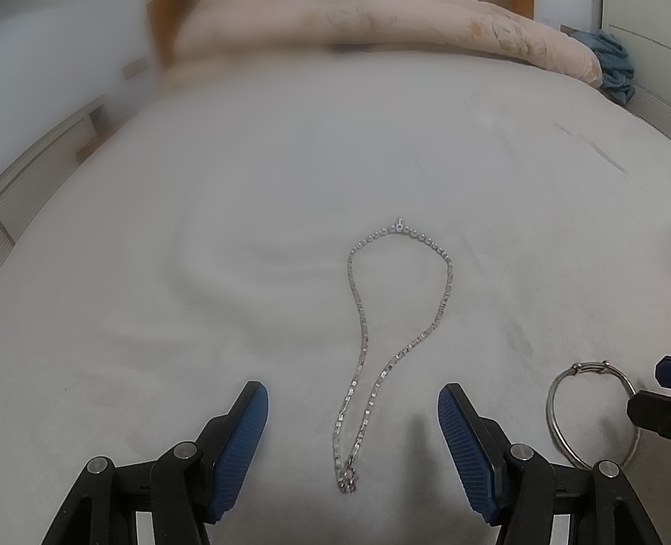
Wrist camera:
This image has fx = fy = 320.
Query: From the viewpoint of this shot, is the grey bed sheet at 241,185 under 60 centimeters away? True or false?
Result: True
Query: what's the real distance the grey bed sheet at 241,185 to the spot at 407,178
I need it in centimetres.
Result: 16.8 centimeters
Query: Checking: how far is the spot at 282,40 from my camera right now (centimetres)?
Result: 87.6 centimeters
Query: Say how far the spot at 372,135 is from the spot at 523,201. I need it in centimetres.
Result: 19.9 centimeters
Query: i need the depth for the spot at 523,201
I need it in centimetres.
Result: 25.0 centimeters
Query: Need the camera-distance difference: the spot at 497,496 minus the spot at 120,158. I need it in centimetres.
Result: -47.5 centimeters
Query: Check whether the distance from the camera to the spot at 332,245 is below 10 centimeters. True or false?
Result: False
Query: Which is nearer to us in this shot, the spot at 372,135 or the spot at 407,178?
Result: The spot at 407,178
